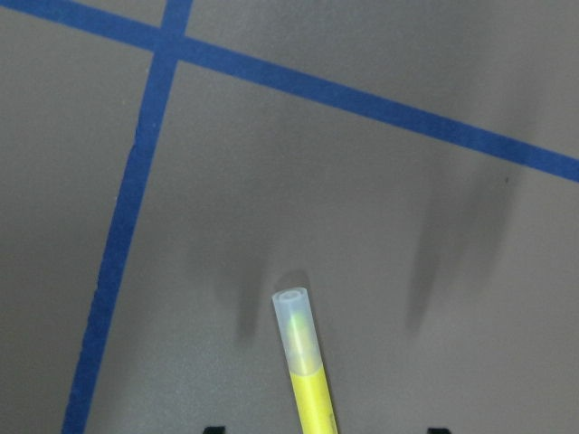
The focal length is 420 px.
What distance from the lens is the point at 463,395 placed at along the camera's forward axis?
0.21 meters

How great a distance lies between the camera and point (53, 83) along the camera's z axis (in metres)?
0.17

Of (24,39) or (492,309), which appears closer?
(24,39)

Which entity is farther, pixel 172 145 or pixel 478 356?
pixel 478 356

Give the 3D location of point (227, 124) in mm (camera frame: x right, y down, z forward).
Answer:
(-27, -40, 183)

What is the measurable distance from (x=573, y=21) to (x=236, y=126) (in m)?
0.16

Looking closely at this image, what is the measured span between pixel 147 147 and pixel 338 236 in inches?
3.70

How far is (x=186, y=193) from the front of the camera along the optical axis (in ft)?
0.61

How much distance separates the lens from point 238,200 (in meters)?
0.19

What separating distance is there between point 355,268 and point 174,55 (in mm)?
124

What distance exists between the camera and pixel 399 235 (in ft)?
0.64

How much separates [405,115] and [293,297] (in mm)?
96

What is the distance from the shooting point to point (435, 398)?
0.21 m

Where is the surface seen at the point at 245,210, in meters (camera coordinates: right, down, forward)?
(-0.020, -0.002, 0.189)

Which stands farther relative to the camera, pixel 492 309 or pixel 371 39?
pixel 492 309

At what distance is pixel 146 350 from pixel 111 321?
0.068ft

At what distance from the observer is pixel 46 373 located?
0.628 feet

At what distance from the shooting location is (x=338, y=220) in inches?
7.60

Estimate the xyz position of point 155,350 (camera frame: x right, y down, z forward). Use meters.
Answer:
(-0.063, 0.063, 0.194)

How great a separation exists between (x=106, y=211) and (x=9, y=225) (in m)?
0.04

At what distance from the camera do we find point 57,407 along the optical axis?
194mm
